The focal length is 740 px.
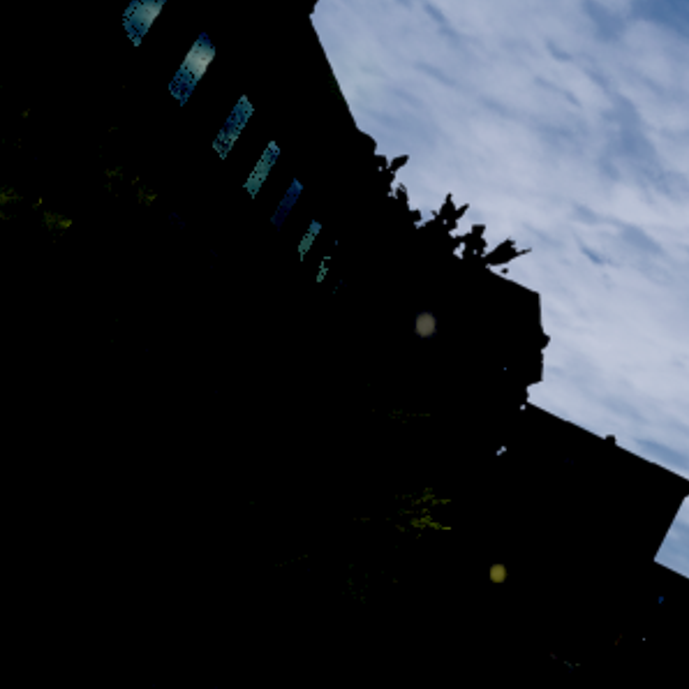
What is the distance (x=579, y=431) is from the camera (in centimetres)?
4362

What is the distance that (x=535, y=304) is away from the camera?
28.9 meters

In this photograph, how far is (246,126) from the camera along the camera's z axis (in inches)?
709

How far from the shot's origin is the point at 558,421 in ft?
145

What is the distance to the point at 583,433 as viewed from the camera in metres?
43.5
